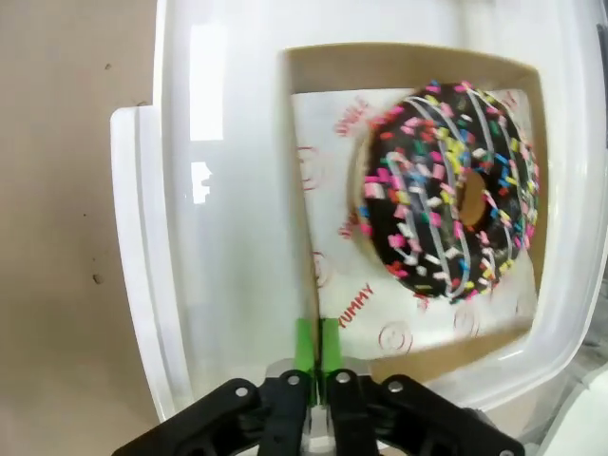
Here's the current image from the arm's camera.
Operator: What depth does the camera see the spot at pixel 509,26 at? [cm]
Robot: 14.7 cm.
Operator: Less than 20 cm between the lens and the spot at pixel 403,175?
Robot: Yes.
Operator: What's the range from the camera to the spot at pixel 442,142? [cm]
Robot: 11.3 cm.
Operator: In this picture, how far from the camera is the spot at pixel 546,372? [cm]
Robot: 19.9 cm.
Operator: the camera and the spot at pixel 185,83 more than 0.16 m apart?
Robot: No.
